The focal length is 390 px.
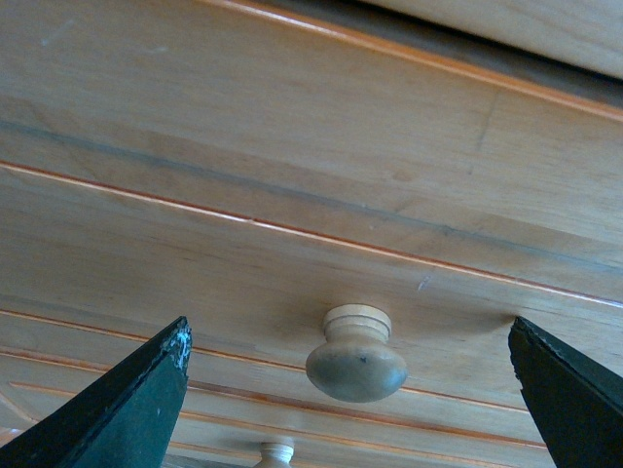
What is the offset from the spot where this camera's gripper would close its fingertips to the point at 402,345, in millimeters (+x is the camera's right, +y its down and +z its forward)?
(19, 10, 16)

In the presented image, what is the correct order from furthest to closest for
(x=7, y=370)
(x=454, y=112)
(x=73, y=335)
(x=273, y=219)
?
(x=7, y=370) > (x=73, y=335) > (x=273, y=219) > (x=454, y=112)

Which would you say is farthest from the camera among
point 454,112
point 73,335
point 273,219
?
point 73,335

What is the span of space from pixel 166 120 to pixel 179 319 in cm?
4.9

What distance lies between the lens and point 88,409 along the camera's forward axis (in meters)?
0.066

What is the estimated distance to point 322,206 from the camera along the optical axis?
0.077 meters

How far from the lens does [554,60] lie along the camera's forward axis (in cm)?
5.6

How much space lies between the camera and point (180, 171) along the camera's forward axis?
74 millimetres

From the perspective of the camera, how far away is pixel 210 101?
0.205 feet

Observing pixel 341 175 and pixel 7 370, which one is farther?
pixel 7 370

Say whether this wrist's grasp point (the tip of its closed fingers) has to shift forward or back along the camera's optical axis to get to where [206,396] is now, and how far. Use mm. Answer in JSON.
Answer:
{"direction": "forward", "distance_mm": 67}

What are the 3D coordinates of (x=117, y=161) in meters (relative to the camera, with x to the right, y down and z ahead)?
(-0.037, -0.015, 0.074)

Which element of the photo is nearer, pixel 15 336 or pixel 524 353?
pixel 524 353

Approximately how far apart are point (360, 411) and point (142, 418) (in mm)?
112

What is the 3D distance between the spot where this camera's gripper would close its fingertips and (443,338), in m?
0.032

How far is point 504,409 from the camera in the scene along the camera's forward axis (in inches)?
5.77

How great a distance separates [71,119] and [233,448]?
0.723 feet

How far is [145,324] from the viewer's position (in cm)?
12.3

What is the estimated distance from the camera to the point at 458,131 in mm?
62

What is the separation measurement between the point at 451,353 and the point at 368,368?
3.9 centimetres

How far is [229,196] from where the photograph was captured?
78 mm

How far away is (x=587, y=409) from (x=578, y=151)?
0.164ft

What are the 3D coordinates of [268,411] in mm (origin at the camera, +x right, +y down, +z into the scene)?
(-20, 79, 176)

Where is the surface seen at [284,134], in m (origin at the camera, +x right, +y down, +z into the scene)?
(-0.005, -0.018, 0.066)

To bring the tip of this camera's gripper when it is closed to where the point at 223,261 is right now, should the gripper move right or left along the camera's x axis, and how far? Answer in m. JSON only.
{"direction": "left", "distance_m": 0.029}

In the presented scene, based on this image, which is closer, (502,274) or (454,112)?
(454,112)
